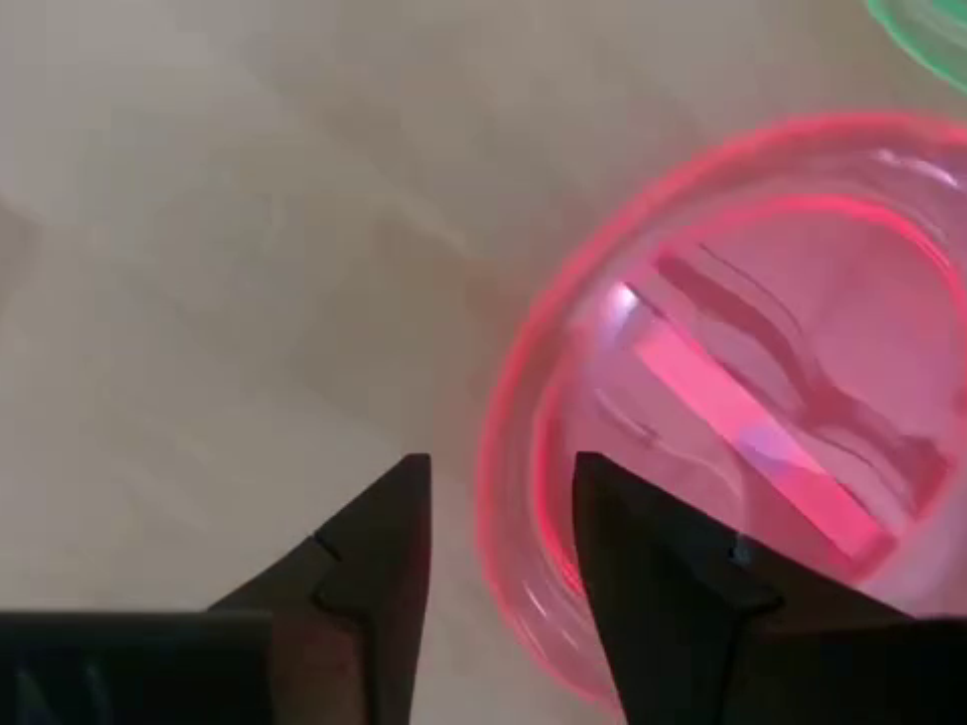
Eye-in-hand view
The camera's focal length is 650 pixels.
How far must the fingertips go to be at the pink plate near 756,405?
8 cm
